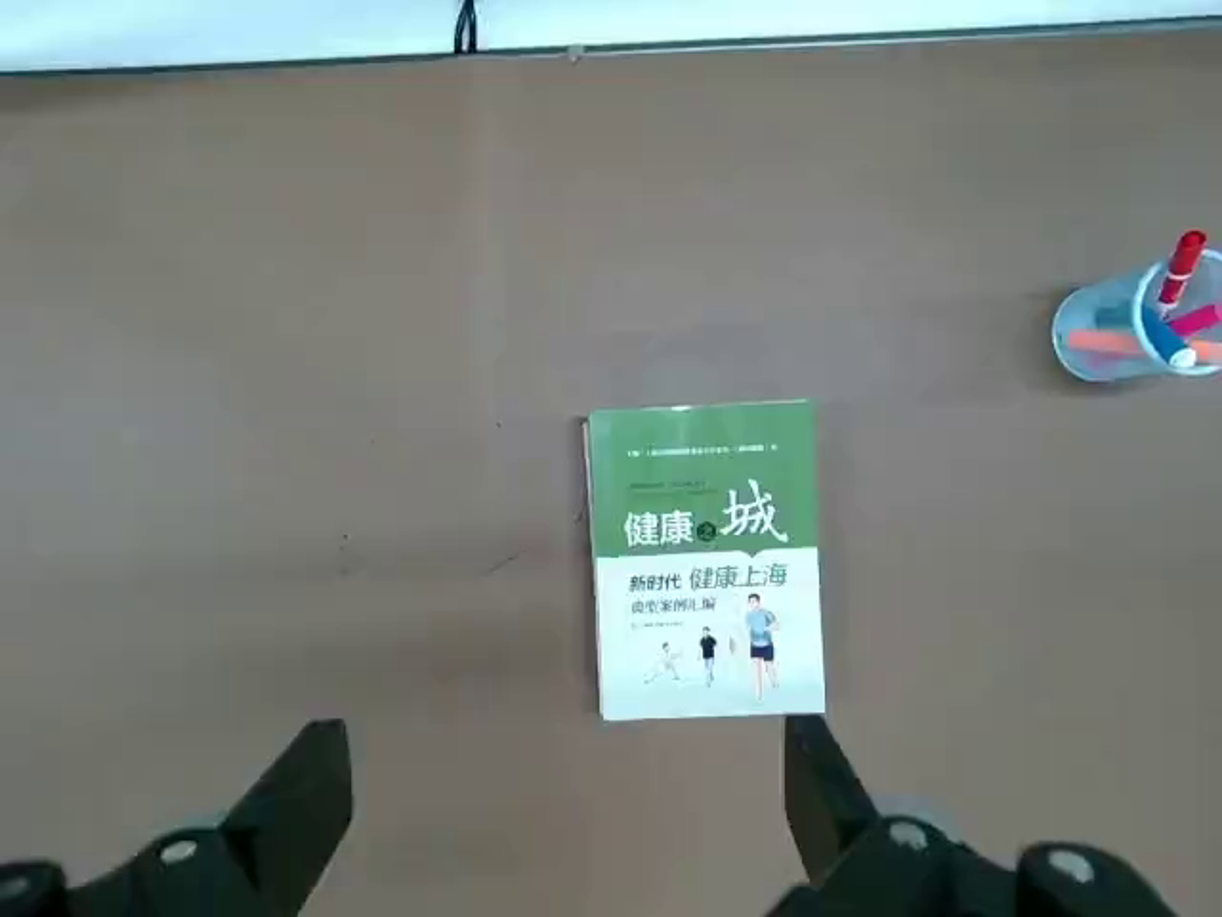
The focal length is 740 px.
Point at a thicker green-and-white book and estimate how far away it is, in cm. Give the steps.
Location: (707, 554)
Opposite edges: (698, 407), (713, 718)
Apparent size = √((713 - 698)² + (718 - 407)²) = 311 px
Actual size ≈ 24.1 cm
Distance from the camera = focal length · actual size / apparent size = 740 · 24.1 / 311 = 57.3 cm
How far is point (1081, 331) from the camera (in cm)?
58.8
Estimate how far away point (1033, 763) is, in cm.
61.9
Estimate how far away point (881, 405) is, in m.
0.61
